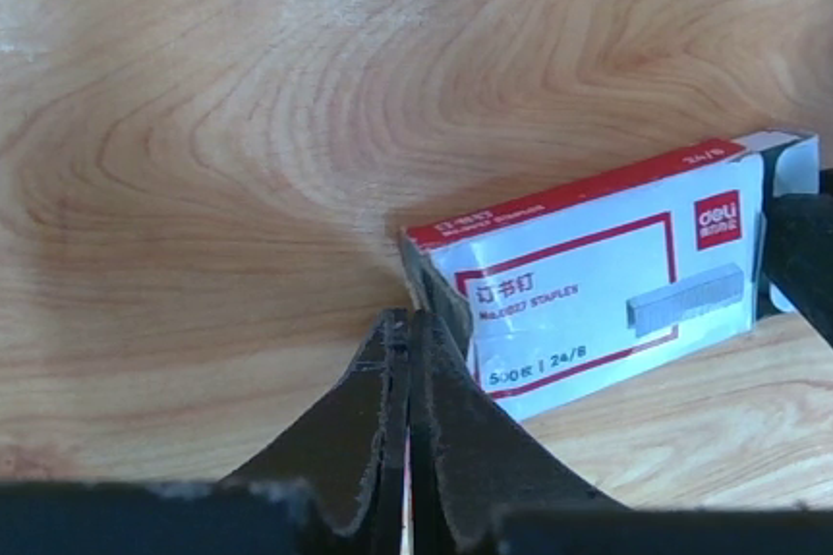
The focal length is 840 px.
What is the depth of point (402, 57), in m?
0.14
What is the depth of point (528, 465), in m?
0.08
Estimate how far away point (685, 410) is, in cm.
18.6
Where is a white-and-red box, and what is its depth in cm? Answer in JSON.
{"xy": [584, 279], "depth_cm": 15.0}
